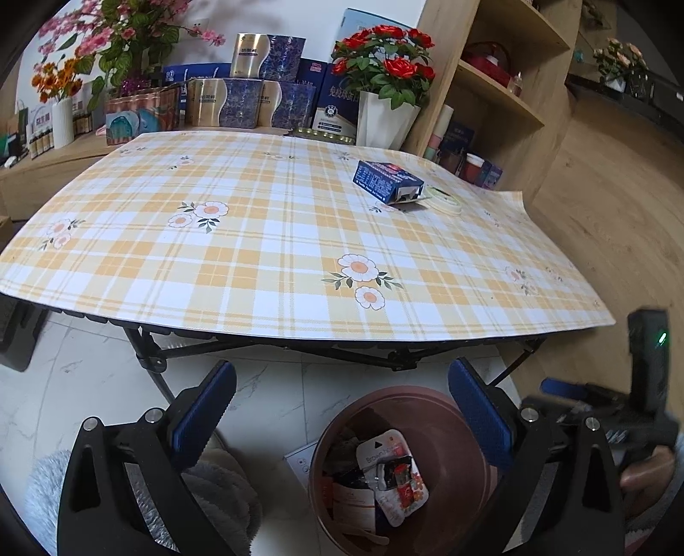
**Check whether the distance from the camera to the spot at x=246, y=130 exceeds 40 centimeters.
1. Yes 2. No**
1

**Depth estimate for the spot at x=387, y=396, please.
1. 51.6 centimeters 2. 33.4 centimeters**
2

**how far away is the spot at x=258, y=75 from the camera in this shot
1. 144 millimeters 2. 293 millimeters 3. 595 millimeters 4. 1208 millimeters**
3

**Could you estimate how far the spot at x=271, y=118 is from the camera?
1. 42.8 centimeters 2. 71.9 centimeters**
2

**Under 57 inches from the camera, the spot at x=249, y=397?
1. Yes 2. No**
1

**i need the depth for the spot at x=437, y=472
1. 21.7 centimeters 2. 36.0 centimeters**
2

